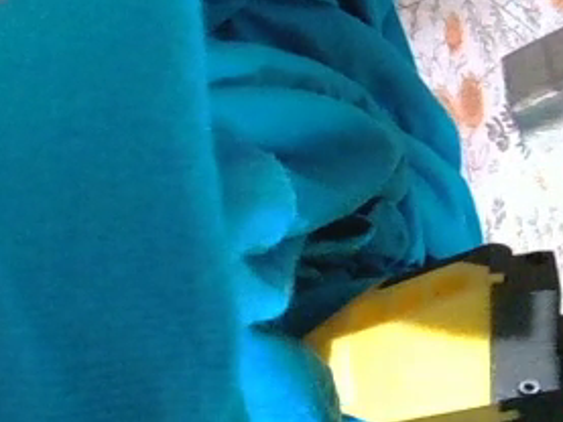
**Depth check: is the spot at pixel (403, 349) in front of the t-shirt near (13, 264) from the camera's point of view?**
No

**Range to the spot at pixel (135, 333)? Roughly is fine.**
About 6 cm

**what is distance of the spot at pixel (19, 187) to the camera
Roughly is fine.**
About 6 cm

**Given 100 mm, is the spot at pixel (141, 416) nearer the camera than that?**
Yes

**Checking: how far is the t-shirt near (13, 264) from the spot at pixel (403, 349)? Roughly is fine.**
About 17 cm

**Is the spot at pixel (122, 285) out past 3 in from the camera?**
No

